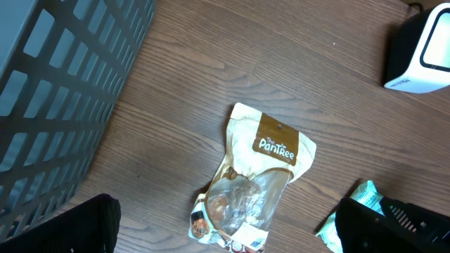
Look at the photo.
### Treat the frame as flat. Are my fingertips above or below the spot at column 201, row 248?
In the frame, the fingertips are above the spot at column 201, row 248.

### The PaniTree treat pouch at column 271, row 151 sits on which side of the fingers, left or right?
Right!

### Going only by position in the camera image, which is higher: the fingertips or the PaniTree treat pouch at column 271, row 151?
The PaniTree treat pouch at column 271, row 151 is higher in the camera image.

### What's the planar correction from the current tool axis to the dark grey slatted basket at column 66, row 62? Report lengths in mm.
You'd move 119 millimetres left and 41 millimetres up.

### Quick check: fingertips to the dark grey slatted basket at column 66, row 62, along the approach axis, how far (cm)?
10.2 centimetres more.

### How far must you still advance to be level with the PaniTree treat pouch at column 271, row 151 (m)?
Approximately 0.211 metres.

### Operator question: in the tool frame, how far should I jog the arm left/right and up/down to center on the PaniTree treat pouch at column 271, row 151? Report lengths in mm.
It's 65 millimetres right and 105 millimetres down.

